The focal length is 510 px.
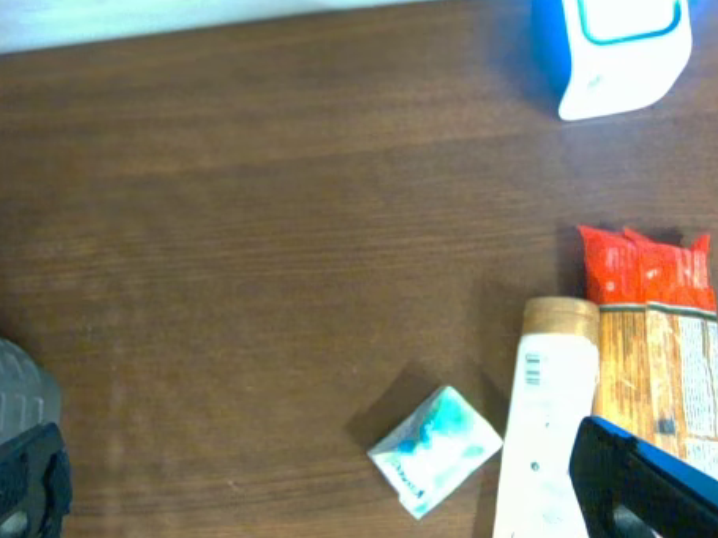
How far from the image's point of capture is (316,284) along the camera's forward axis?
40.5 centimetres

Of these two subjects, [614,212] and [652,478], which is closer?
[652,478]

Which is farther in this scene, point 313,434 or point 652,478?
point 313,434

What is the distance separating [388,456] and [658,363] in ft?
0.62

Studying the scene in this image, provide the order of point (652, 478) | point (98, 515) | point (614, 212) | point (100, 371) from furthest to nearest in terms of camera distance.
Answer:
1. point (614, 212)
2. point (100, 371)
3. point (98, 515)
4. point (652, 478)

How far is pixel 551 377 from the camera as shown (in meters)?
0.35

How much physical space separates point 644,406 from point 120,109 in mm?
479

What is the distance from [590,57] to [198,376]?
0.38 m

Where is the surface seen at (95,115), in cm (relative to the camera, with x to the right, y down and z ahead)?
(-24.1, -14.0, 44.9)

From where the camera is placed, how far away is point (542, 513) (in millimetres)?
341

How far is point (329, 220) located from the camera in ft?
1.38

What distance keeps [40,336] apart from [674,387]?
1.520 ft

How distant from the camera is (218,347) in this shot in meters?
0.39

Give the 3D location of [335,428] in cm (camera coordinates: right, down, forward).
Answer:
(-1.8, 11.6, 37.3)

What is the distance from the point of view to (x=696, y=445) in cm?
33.6

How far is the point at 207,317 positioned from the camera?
0.40 metres

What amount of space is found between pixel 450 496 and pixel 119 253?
0.32 meters

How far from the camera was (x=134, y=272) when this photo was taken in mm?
407

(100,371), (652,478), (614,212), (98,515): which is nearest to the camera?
(652,478)

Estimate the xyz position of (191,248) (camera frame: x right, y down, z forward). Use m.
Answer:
(-0.139, -0.017, 0.414)

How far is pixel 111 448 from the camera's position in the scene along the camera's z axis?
1.205ft

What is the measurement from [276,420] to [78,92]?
35.1 cm

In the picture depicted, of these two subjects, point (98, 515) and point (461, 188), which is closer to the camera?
point (98, 515)
